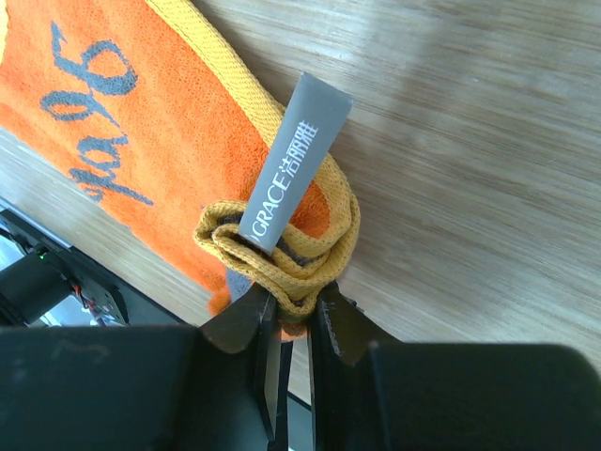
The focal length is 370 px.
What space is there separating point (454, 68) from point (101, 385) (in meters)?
0.10

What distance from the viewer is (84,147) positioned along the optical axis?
189 mm

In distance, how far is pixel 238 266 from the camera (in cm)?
11.8

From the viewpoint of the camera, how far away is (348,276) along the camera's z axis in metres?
0.16

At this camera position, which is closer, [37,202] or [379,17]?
[379,17]

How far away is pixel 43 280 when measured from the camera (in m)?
0.38

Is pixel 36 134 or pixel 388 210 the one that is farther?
pixel 36 134

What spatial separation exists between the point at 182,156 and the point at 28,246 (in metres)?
0.39

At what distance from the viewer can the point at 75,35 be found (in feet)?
0.47

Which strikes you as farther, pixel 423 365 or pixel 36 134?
pixel 36 134

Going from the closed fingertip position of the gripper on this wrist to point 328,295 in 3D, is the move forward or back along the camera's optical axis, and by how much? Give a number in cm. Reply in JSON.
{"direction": "back", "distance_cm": 4.7}

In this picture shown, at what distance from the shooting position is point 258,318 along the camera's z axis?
0.278ft

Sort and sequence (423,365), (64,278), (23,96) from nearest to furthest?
(423,365), (23,96), (64,278)

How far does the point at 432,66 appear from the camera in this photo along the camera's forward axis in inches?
3.68

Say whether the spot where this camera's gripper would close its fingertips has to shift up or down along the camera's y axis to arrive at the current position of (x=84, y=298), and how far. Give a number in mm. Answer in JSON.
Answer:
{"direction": "down", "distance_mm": 68}

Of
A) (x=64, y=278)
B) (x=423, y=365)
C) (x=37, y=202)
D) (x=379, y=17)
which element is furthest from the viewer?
(x=64, y=278)

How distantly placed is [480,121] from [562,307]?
0.07m

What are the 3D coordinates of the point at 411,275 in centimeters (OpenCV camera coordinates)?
(4.2, 1.9, 14.1)

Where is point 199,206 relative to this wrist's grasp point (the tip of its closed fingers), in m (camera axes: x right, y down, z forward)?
(-0.045, -0.027, 0.023)

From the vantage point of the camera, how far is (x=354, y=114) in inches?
4.47

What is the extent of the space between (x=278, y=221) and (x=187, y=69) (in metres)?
0.07

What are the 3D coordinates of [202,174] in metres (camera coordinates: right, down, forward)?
(-0.042, -0.021, 0.155)

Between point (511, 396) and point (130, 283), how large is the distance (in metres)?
0.36

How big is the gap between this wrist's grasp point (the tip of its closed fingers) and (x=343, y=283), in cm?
2.9

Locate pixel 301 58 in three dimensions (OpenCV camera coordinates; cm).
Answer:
(0.0, -5.1, 11.2)

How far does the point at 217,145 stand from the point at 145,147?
0.05 meters

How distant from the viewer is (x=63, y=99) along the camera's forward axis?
174mm
